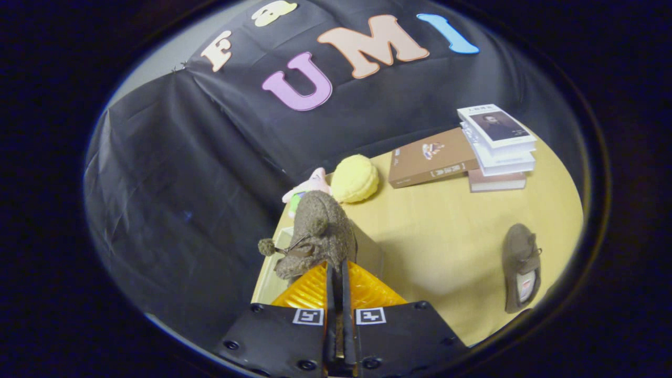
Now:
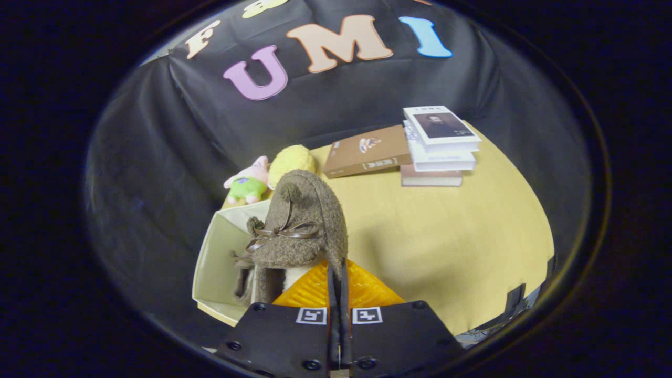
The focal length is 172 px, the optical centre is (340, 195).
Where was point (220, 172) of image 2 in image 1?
[277, 186]
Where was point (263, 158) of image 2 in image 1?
[320, 170]
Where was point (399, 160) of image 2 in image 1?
[467, 166]
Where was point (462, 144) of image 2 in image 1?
[522, 145]
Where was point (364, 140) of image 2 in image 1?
[427, 146]
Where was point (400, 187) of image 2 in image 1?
[469, 193]
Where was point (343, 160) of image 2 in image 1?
[408, 169]
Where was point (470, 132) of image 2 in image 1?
[525, 131]
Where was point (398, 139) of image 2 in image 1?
[461, 143]
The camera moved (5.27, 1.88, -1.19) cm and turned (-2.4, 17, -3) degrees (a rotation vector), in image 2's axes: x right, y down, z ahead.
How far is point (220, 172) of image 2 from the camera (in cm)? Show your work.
Match in image 1: (277, 186)
Lens distortion: too large to triangulate
Depth ≈ 79.8 cm
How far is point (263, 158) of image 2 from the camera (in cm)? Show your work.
Match in image 1: (320, 170)
Lens distortion: too large to triangulate
Depth ≈ 69.4 cm
